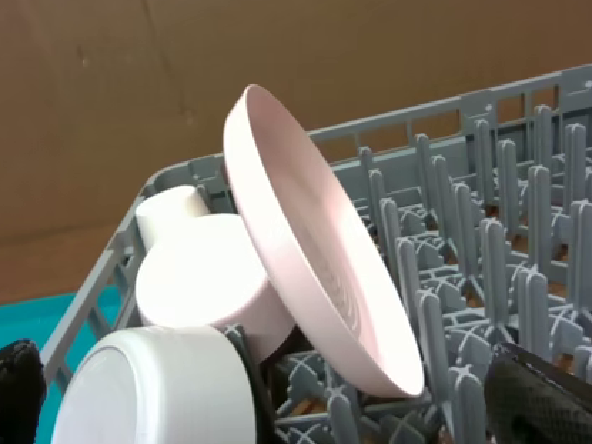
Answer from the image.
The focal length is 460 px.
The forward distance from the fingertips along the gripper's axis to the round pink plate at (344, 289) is 16.7 cm.
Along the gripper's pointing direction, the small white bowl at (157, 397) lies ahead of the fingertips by 6.9 cm.
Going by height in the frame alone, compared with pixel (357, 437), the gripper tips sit higher.
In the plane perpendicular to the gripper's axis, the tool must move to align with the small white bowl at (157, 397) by 4.5 cm to the left and 8.6 cm down.
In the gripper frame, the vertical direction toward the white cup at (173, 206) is down.
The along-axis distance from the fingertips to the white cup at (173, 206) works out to 27.8 cm.
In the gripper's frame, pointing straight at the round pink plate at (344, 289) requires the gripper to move down.
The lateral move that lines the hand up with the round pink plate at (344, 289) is 5.0 cm to the right.
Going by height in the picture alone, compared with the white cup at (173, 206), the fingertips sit lower.
